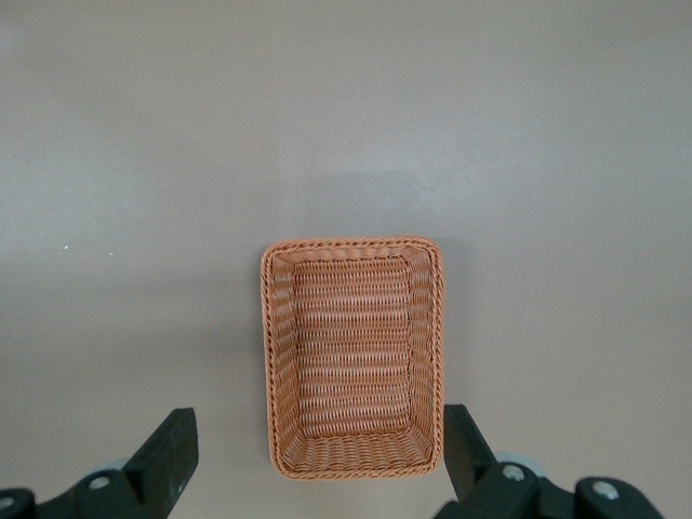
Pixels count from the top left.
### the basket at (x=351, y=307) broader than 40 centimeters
no

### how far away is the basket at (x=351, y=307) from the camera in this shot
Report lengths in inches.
24.5

